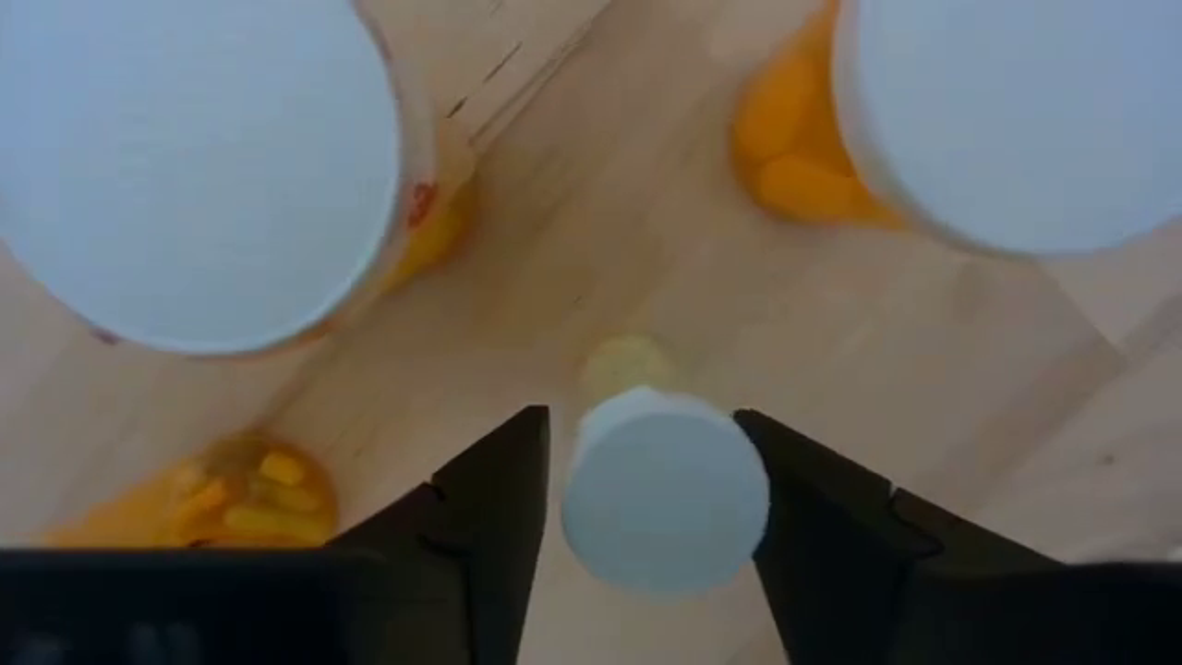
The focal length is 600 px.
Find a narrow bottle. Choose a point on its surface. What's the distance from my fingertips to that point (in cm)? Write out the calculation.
Where the fingertips would meet: pixel (651, 442), depth ≈ 11.0 cm
Narrow bottle: pixel (665, 490), depth ≈ 6.7 cm
Ahead = object depth - fingertip depth = 6.7 - 11.0 = -4.3 cm
Right of the fingertips ≈ -0.2 cm
Down from the fingertips ≈ -0.2 cm
Total distance = √(ahead² + right² + down²) = √((-4.3)² + (-0.2)² + (-0.2)²) = 4.3 cm
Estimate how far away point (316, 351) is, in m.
0.127
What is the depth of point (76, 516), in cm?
13.1
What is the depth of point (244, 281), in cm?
6.0
